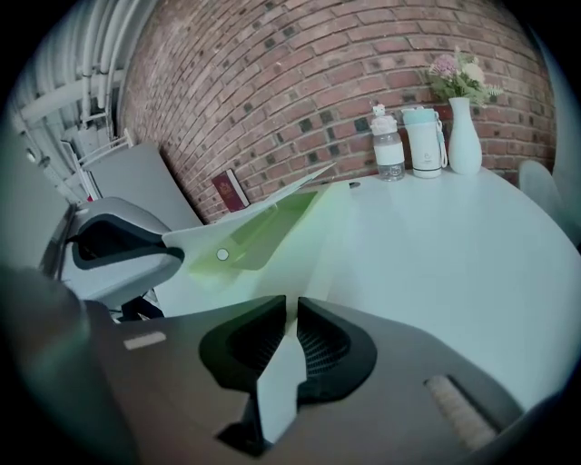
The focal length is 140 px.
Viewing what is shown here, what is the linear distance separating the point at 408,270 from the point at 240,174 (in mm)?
727

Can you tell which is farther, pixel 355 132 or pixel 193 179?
pixel 193 179

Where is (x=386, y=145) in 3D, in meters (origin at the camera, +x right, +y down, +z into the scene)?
(0.237, -0.213, 0.277)

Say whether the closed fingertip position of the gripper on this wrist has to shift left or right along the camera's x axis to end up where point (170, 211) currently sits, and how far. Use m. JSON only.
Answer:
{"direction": "left", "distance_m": 0.840}

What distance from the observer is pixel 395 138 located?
257mm

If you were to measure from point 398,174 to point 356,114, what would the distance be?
0.229 m

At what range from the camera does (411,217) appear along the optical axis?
0.203 metres

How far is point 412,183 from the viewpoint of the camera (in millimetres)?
276

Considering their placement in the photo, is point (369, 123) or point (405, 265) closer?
point (405, 265)

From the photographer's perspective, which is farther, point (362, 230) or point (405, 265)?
point (362, 230)

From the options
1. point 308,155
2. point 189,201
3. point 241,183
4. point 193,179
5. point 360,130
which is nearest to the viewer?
point 360,130

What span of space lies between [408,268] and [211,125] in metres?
0.855

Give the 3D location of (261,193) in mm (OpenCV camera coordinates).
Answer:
(-159, -178, 667)

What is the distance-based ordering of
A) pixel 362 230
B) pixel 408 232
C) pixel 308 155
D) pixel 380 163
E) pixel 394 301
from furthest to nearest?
pixel 308 155 > pixel 380 163 > pixel 362 230 > pixel 408 232 > pixel 394 301

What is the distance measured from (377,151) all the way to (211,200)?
0.955 m

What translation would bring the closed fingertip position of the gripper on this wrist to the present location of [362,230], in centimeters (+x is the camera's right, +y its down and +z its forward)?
(13.5, -5.1, 13.0)

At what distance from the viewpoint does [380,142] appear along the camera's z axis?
283mm

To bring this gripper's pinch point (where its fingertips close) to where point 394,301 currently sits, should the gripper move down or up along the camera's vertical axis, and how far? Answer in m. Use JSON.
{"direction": "down", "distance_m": 0.029}

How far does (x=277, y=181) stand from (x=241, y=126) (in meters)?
0.284

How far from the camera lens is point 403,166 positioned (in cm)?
29.4

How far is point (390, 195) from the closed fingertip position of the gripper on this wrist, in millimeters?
322

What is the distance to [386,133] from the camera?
0.259 metres

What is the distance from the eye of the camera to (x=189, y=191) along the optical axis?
0.887m

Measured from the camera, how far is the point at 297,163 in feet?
1.661

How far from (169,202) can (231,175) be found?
56.3cm

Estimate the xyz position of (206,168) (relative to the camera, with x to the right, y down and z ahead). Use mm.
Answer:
(-513, -359, 687)

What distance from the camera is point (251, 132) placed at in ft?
1.574
